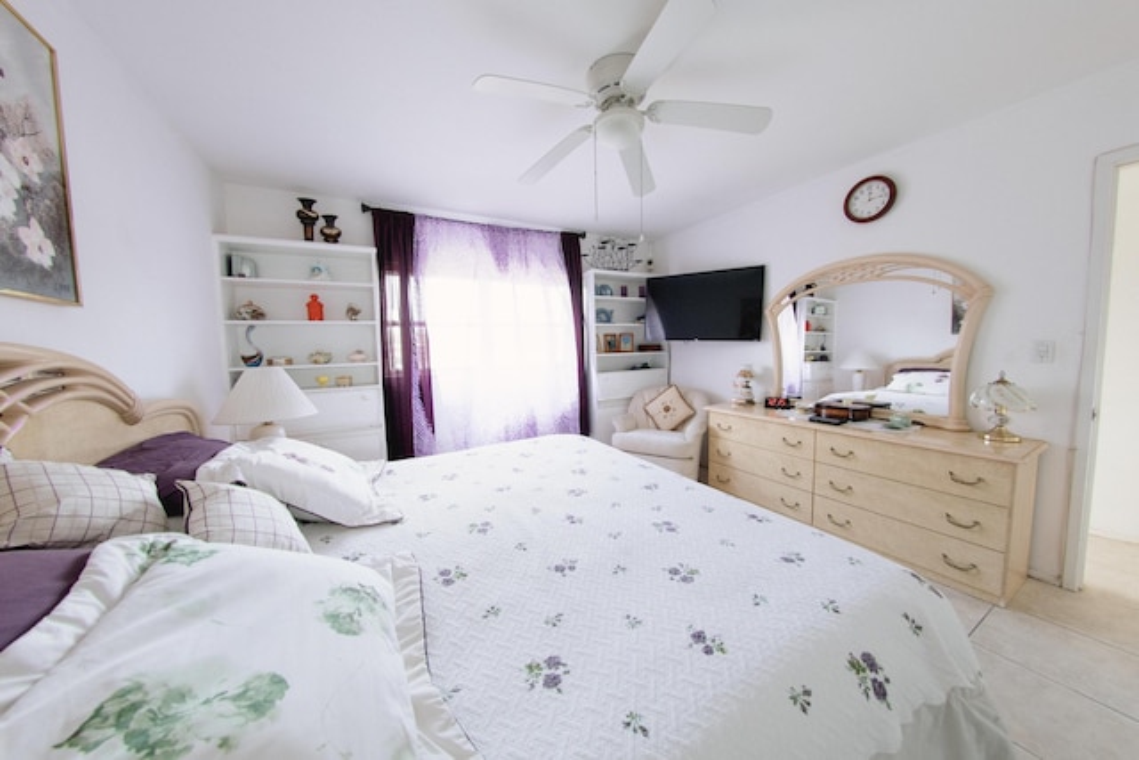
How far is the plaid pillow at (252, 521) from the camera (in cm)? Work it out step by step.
Opposite edges: (178, 482), (310, 551)
Physical size: about 37.2 cm
Size in pixels = sqrt((310 - 178)^2 + (551 - 482)^2) = 149 px
Focal length: about 400 px
Depth = focal length * physical size / size in pixels = 400 * 37.2 / 149 = 99.9 cm
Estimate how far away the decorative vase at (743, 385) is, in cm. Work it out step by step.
Opposite edges: (744, 365), (744, 405)
Physical size: about 31.9 cm
Size in pixels = 405 - 365 = 40 px
Depth = focal length * physical size / size in pixels = 400 * 31.9 / 40 = 319.0 cm
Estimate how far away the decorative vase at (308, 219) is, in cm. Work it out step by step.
Opposite edges: (307, 197), (307, 241)
Physical size: about 29.9 cm
Size in pixels = 241 - 197 = 44 px
Depth = focal length * physical size / size in pixels = 400 * 29.9 / 44 = 271.8 cm
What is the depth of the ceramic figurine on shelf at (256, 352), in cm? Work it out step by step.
Opposite edges: (252, 323), (252, 367)
Physical size: about 29.6 cm
Size in pixels = 367 - 323 = 44 px
Depth = focal length * physical size / size in pixels = 400 * 29.6 / 44 = 269.1 cm
